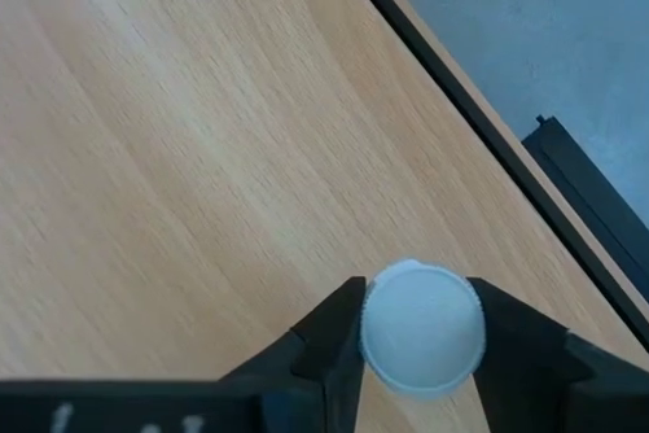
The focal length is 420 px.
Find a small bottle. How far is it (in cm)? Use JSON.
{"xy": [421, 328], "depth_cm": 8.8}
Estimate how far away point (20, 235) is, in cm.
14.1
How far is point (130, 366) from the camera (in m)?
0.14
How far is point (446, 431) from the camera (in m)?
0.14
